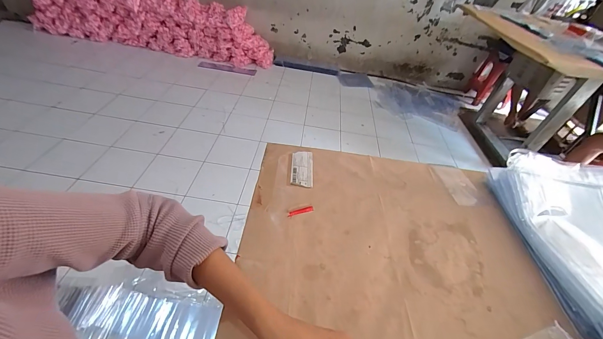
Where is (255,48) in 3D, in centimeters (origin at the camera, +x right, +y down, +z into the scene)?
(-44.3, -117.5, 261.1)

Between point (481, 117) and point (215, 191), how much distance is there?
2.347 meters

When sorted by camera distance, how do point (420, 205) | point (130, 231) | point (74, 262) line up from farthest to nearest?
1. point (420, 205)
2. point (130, 231)
3. point (74, 262)

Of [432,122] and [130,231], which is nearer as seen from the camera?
[130,231]

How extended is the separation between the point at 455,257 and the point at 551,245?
137mm

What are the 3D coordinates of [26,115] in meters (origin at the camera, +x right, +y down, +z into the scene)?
(-1.749, -0.341, 1.718)

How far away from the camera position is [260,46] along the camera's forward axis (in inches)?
103.72

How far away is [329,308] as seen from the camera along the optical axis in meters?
0.326

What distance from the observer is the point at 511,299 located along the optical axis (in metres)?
0.362

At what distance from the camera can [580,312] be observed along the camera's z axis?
1.121ft

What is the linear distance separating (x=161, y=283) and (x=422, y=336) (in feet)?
3.803

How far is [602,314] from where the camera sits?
1.052ft

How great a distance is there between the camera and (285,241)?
385mm

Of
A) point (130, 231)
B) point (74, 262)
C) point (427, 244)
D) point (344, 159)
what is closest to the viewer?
point (74, 262)

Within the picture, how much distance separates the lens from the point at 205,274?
0.948 ft

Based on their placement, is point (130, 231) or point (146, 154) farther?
point (146, 154)

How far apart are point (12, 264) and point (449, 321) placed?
0.435m

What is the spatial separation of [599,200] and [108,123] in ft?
7.543

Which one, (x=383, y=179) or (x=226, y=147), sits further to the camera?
(x=226, y=147)

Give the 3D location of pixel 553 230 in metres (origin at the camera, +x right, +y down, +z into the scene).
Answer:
(0.379, 0.092, 0.406)

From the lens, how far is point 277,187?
45.6 centimetres

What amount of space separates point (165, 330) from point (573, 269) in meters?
1.238

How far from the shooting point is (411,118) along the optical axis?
2453 millimetres
